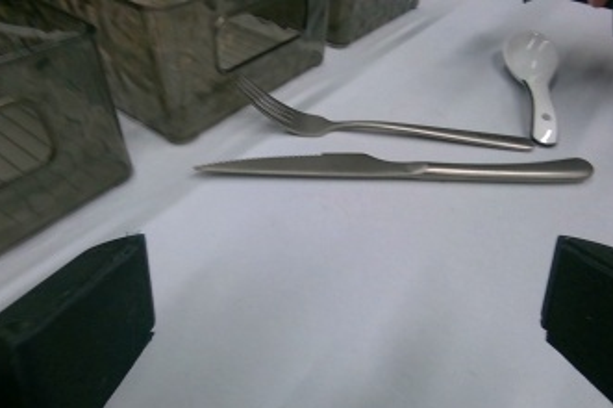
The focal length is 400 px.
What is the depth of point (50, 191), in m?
0.182
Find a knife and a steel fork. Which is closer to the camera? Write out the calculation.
Knife: at (362, 165), depth ≈ 23.3 cm
Steel fork: at (304, 125), depth ≈ 25.7 cm
Compare the depths: 23.3 < 25.7
Closer: knife
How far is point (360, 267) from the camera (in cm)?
19.0
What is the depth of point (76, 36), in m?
0.158
